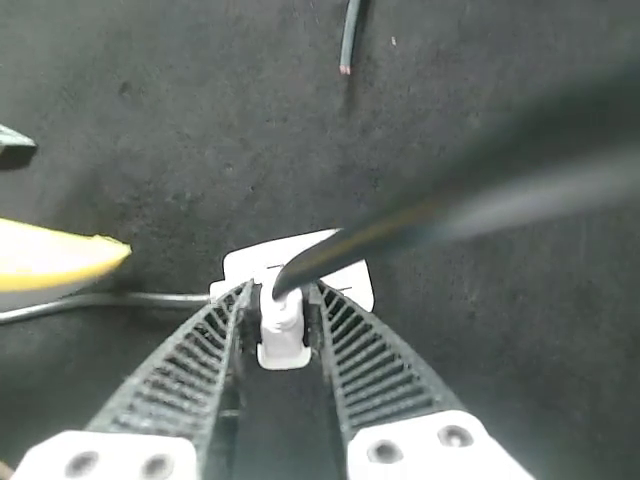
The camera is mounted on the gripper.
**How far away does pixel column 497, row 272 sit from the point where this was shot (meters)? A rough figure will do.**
0.18 m.

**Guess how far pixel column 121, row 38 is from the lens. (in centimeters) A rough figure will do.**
22 cm.

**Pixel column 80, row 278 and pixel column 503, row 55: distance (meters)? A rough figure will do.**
0.19 m.

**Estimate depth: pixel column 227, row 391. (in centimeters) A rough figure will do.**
10 cm.

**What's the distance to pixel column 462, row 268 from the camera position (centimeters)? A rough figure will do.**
18 cm.

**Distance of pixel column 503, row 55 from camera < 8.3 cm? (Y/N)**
N.

